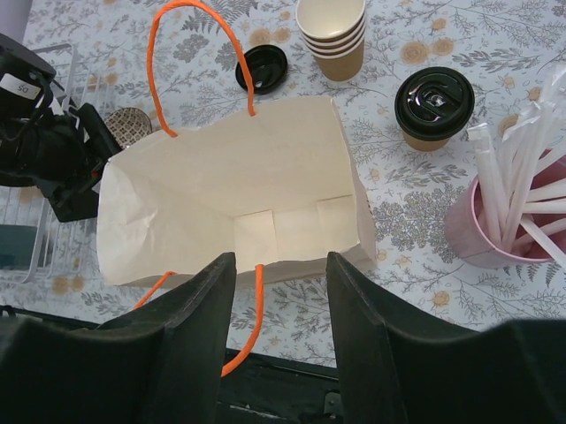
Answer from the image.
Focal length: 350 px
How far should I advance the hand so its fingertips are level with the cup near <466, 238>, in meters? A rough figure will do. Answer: Approximately 0.14 meters.
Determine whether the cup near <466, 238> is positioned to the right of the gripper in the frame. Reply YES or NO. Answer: YES.
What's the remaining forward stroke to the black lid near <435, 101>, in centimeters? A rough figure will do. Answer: Approximately 28 centimeters.
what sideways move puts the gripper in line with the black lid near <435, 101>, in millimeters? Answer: Right 176 millimeters.
